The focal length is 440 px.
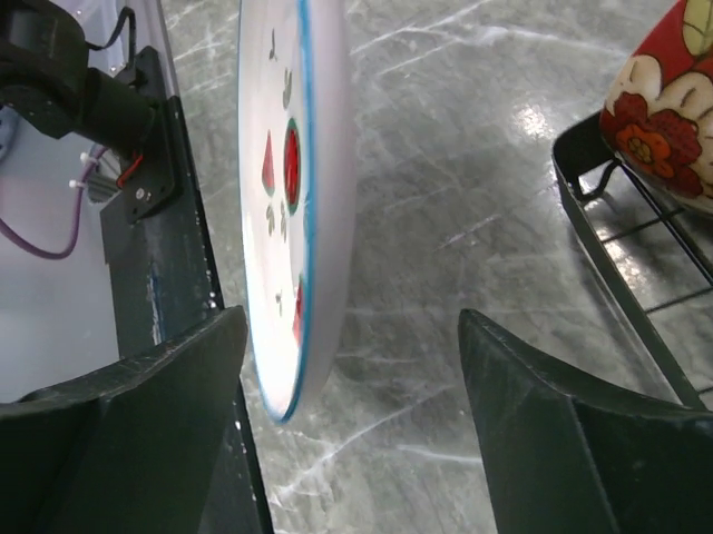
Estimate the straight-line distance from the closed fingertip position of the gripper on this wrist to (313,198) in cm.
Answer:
5.9

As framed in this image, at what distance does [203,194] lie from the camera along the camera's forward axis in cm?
38.5

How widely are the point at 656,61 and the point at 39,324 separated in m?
0.564

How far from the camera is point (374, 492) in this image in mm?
253

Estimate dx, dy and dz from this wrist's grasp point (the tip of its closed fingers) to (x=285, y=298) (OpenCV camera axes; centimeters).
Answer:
(-3.5, -0.1, 7.7)

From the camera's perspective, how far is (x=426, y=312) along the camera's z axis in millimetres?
261

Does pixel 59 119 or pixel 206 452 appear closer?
pixel 206 452

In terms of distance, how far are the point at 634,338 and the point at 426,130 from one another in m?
0.172

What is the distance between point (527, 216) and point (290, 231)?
132 mm

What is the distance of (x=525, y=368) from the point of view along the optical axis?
0.091 metres

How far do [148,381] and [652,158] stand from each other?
6.50 inches

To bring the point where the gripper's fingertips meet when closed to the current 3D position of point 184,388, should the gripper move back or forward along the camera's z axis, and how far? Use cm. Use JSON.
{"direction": "back", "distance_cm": 4.9}

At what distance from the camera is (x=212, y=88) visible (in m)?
0.413

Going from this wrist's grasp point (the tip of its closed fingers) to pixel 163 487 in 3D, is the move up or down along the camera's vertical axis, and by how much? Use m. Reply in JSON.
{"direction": "down", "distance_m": 0.028}

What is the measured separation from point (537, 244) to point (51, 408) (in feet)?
0.743

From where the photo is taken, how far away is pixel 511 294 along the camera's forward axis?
23.9cm

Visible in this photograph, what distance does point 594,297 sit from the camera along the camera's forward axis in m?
0.219

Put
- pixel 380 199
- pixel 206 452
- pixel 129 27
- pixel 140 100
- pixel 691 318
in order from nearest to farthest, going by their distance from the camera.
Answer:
pixel 206 452 → pixel 691 318 → pixel 380 199 → pixel 140 100 → pixel 129 27

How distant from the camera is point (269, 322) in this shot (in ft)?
0.794

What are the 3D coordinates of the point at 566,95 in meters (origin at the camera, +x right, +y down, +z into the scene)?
(0.115, -0.097, 0.248)

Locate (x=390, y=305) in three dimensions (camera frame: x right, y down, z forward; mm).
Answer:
(16, 25, 274)

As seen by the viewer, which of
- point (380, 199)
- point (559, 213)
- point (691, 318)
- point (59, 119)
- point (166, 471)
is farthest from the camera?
point (59, 119)

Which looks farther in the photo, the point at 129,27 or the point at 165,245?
the point at 129,27

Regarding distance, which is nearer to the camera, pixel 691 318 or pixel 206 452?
pixel 206 452

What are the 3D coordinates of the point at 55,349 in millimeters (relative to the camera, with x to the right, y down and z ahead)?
(-314, 86, 439)

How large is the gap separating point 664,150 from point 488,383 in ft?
0.325

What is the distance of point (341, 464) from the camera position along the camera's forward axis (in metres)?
0.267
